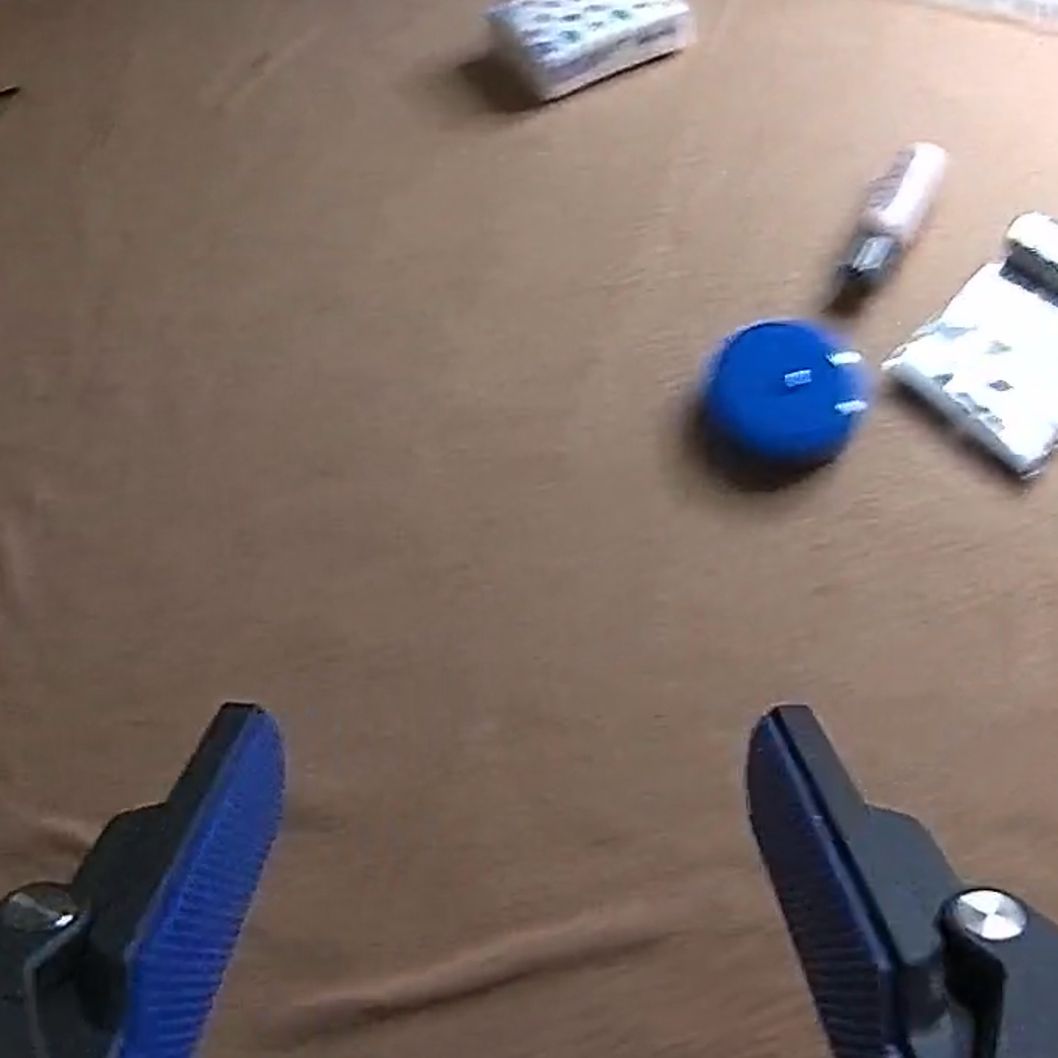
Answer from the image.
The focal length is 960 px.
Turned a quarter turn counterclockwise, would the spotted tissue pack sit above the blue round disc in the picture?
no

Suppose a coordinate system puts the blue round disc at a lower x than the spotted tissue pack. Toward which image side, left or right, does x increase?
left

